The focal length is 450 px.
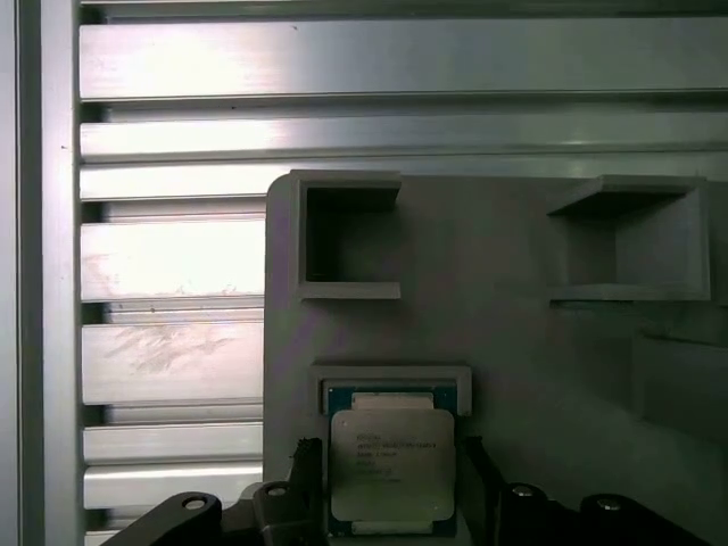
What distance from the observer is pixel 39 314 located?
174 millimetres

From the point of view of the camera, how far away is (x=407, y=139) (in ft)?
0.588

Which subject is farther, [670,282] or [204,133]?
[204,133]

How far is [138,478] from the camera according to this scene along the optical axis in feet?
0.567

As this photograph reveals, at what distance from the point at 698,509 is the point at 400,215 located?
0.526 feet

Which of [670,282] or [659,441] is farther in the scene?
[659,441]

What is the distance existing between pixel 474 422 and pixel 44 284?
17.4 centimetres

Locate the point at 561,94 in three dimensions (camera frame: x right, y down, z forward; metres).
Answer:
(0.080, -0.075, 0.181)

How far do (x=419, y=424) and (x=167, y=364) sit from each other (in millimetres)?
99

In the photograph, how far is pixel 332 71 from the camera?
0.586 ft

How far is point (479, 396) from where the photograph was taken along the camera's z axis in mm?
170

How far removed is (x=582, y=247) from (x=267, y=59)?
0.143 meters

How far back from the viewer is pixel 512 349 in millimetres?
171

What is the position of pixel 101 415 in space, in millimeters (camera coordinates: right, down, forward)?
(-103, 54, 176)

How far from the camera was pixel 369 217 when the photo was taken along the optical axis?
6.75 inches

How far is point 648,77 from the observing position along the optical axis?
181 millimetres

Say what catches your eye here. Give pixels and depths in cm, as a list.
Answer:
- cpu (394, 466): 15.2 cm
